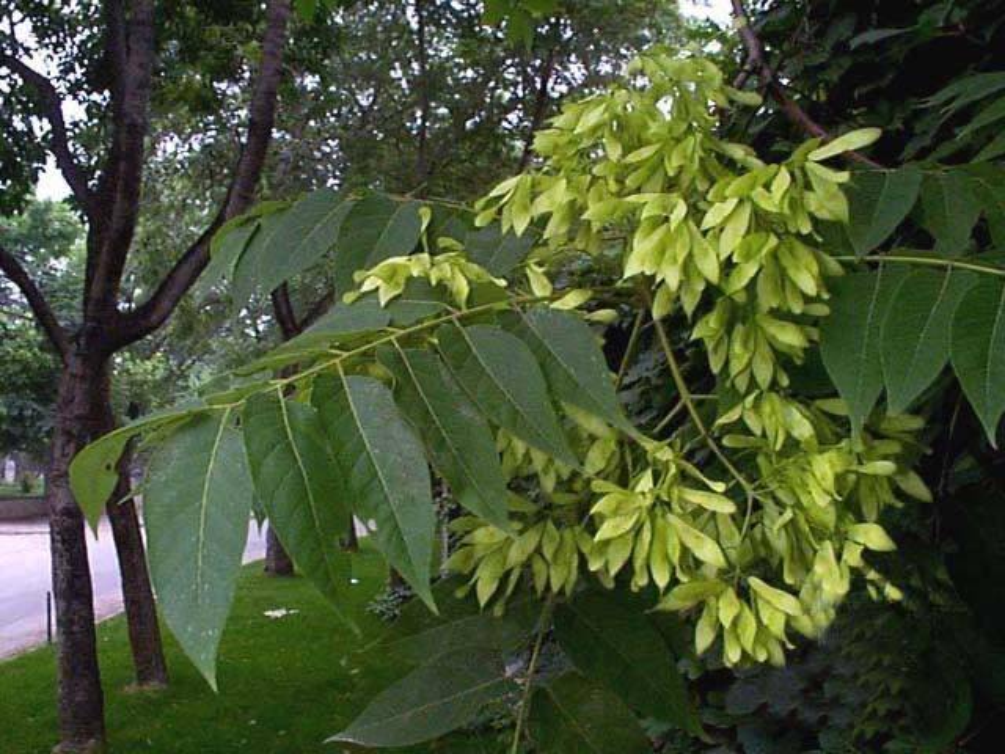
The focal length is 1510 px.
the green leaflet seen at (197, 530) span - 10.4 cm.
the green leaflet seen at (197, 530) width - 3.9 cm.
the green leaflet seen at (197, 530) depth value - 58.3 cm.
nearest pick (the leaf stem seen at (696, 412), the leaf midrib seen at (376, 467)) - The leaf midrib.
